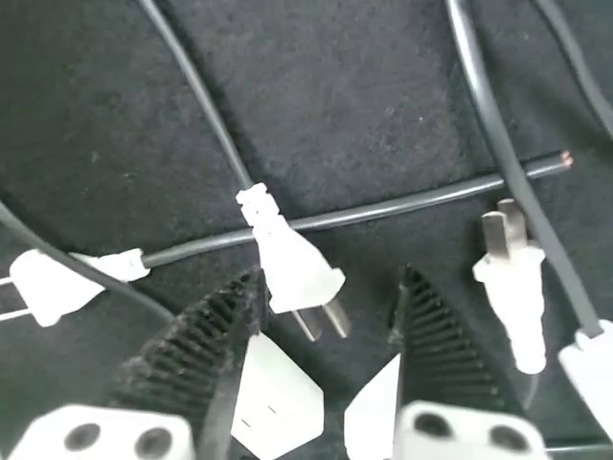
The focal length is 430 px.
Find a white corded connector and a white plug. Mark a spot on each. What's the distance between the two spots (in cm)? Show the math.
White corded connector: at (54, 291), depth: about 14.0 cm
White plug: at (510, 268), depth: about 12.2 cm
Offset across the image: about 13.8 cm
Depth offset = 14.0 - 12.2 = 1.8 cm
Distance = sqrt(offset across the image^2 + depth offset^2) = sqrt(13.8^2 + 1.8^2) = 13.9 cm
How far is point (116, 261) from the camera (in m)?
0.141
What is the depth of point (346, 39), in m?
0.112
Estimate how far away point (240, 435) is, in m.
0.153
